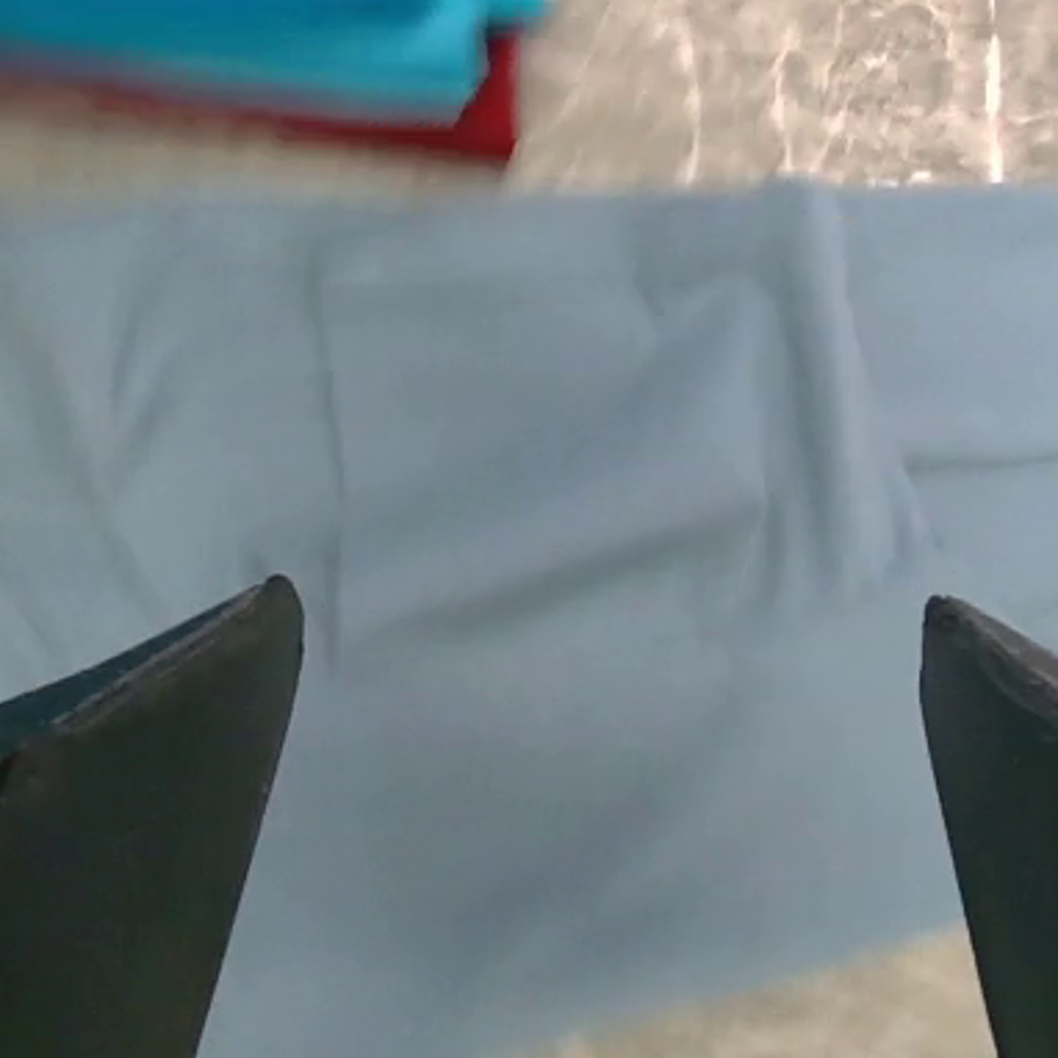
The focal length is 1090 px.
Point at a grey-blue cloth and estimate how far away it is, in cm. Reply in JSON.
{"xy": [613, 480], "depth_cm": 35.0}
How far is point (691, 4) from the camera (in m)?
0.372
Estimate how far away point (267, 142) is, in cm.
32.2
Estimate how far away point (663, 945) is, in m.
0.343
